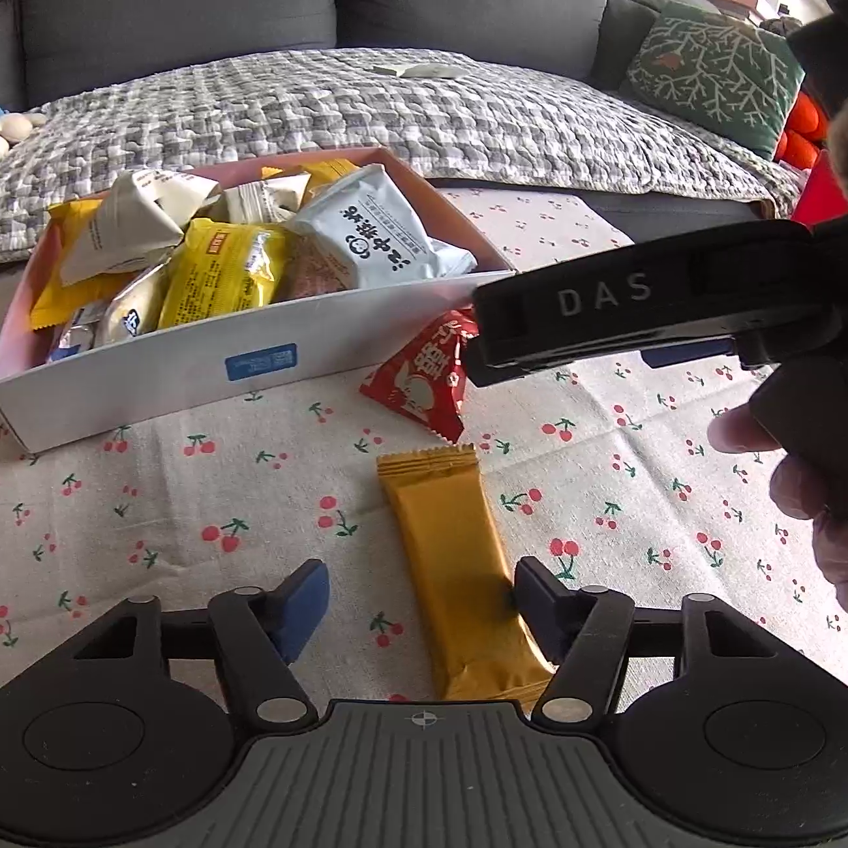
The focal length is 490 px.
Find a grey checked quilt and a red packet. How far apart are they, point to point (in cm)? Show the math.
Grey checked quilt: at (503, 124), depth ≈ 39.0 cm
Red packet: at (419, 384), depth ≈ 21.0 cm
Gap across the image ≈ 29.6 cm
Depth gap = 39.0 − 21.0 = 18.0 cm
Total distance = √(gap across the image² + depth gap²) = √(29.6² + 18.0²) = 34.6 cm
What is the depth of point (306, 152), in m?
0.304
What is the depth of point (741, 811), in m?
0.035
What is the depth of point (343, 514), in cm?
18.3
